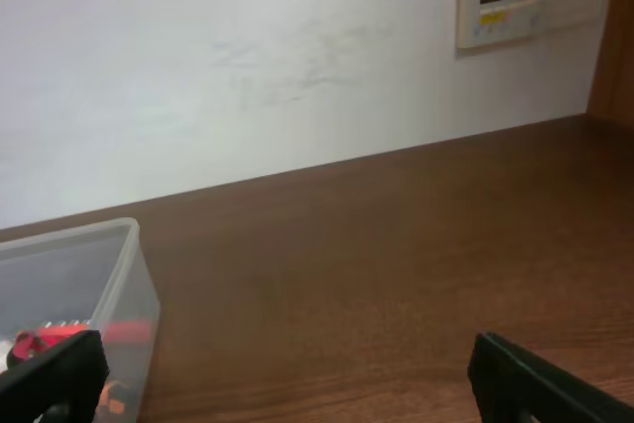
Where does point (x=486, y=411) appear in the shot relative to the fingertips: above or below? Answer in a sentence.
In the shot, point (x=486, y=411) is below the fingertips.
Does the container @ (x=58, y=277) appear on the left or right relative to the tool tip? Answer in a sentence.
Compared with the jaws, the container @ (x=58, y=277) is off to the left.
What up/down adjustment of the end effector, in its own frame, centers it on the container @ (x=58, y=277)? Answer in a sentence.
In gripper coordinates, the vertical correction needed to align with the container @ (x=58, y=277) is 133 mm down.
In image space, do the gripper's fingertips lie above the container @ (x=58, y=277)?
No.
